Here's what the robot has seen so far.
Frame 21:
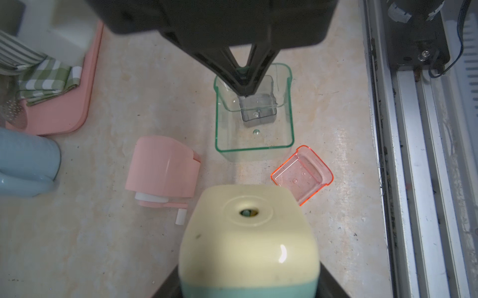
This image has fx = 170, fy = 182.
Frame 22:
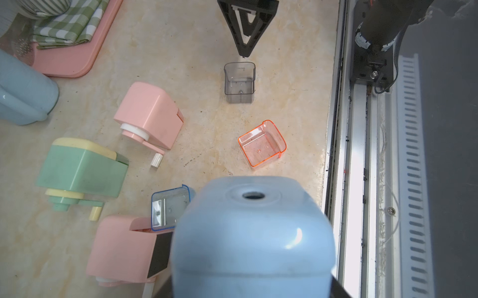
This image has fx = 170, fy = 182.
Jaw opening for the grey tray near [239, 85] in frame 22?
About 5.6cm.
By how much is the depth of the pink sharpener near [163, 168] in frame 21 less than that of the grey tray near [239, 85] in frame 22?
13.3cm.
